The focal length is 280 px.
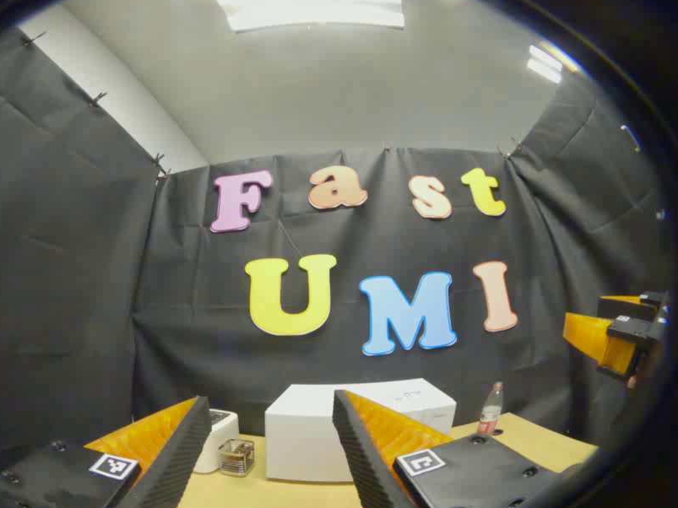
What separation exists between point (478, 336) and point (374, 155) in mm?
1028

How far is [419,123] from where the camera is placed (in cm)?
229.1

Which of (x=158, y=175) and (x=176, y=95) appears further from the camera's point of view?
(x=176, y=95)

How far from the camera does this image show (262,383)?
0.817 meters

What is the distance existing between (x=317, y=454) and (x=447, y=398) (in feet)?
1.112

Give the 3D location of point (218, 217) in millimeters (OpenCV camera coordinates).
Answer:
(-532, -197, 1114)

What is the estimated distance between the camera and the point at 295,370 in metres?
0.855

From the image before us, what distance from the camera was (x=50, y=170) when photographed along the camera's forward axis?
47.2cm

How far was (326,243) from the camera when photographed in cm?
105.8

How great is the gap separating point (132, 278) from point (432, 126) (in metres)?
2.771

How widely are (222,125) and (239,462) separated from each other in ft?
9.602

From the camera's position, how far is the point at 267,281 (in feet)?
3.212

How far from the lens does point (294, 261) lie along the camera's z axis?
3.364 ft

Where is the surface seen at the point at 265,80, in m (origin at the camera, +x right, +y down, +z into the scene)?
(-0.500, -1.755, 1.859)

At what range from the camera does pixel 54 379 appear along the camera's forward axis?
366mm

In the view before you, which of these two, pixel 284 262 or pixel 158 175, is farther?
pixel 158 175

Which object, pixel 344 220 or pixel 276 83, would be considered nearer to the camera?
pixel 344 220

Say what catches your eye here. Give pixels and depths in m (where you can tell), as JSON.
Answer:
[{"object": "red label", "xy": [490, 409]}, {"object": "white microwave oven", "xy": [307, 437], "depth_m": 0.468}, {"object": "small clear box", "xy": [237, 456]}]
